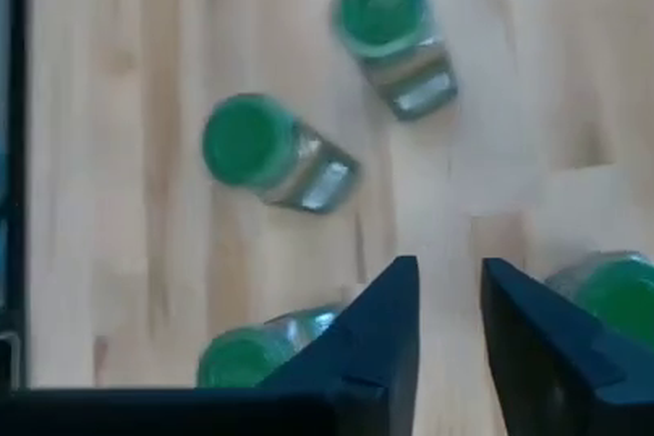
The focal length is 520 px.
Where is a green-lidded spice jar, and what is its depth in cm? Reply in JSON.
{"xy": [384, 25], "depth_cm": 23.0}
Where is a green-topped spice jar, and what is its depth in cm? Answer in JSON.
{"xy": [614, 284], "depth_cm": 20.0}
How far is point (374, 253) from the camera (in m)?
0.33
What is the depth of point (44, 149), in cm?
38.8
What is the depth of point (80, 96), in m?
0.39
